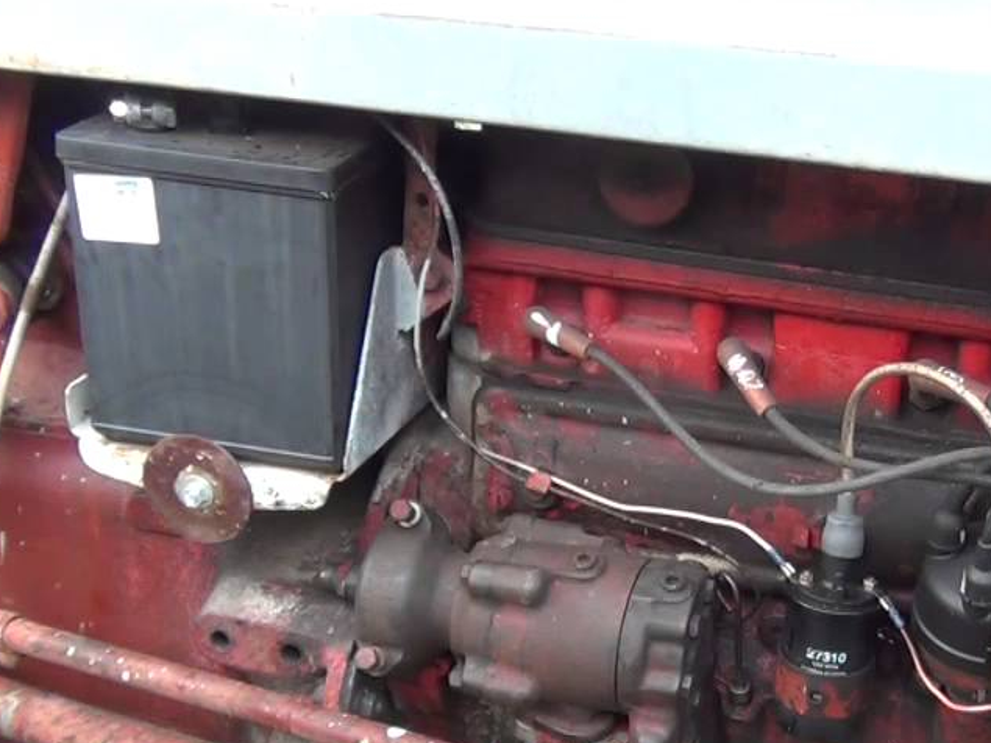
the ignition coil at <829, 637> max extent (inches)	5.7
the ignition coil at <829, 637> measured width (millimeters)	54
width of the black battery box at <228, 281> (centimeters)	19.6
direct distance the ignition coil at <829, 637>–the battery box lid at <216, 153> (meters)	0.465
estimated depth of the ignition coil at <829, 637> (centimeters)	133.7
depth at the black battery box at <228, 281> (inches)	51.5
